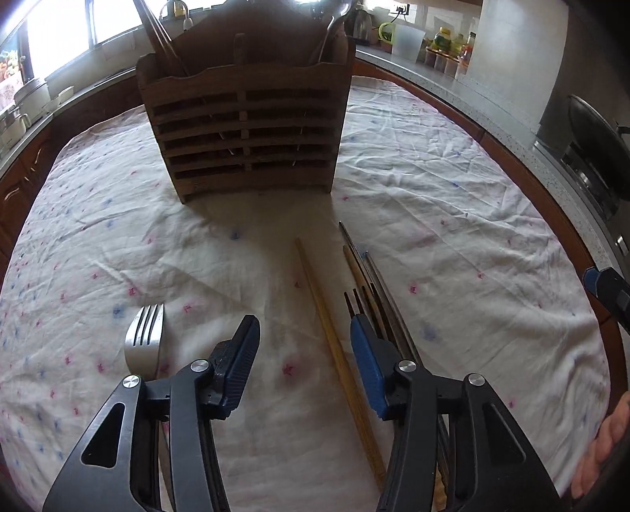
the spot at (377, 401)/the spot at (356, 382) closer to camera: spot at (377, 401)
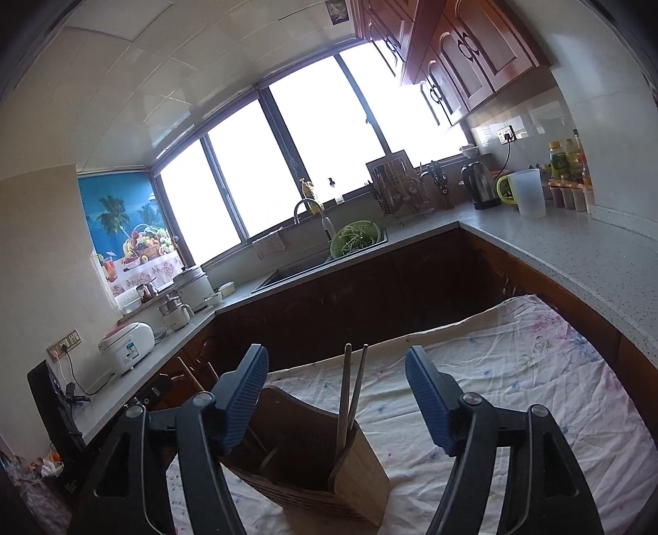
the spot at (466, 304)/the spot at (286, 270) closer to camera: spot at (466, 304)
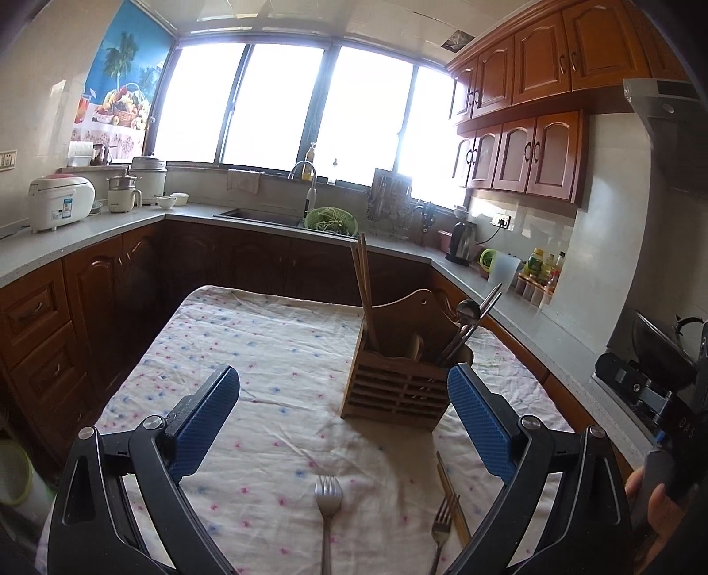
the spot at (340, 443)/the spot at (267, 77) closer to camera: spot at (340, 443)
